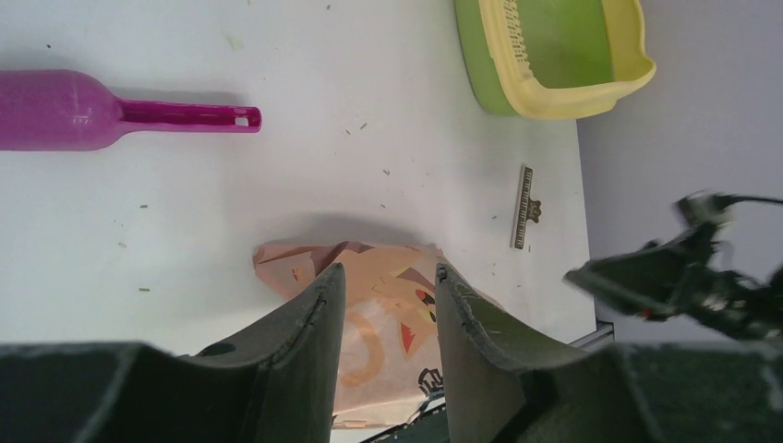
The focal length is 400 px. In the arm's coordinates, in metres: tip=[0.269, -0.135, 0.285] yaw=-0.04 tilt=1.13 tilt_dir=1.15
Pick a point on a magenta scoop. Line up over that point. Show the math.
Magenta scoop: pixel (64, 114)
Where the gripper would land: (209, 270)
Error right in the image ≈ -0.112 m
Error up in the image ≈ 0.113 m
Image right, in the arm's axes = (cos(yaw), sin(yaw)) = (cos(-0.04), sin(-0.04)) = (0.999, -0.040)
Image up, in the arm's axes = (-sin(yaw), cos(yaw)) = (0.040, 0.999)
Move = error right * image right + error up * image up = -0.112 * (0.999, -0.040) + 0.113 * (0.040, 0.999) = (-0.107, 0.117) m
Goal = tip + move = (0.269, -0.135) + (-0.107, 0.117) = (0.162, -0.018) m
Length of the move = sqrt((-0.107)^2 + 0.117^2) = 0.159 m
Lined up already (within 0.02 m)? 0.159 >= 0.02, so no
